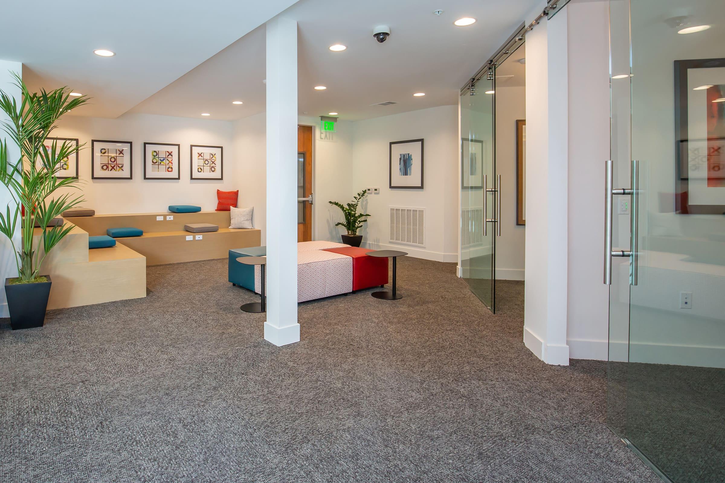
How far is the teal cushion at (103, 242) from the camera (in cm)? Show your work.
Endpoints: (88, 242), (115, 240)
True size ≈ 32.9 cm
Size in pixels = √((115 - 88)² + (242 - 240)²) = 27 px
Focal length ≈ 470 px
Distance from the camera = focal length × true size / size in pixels = 470 × 32.9 / 27 = 572.7 cm
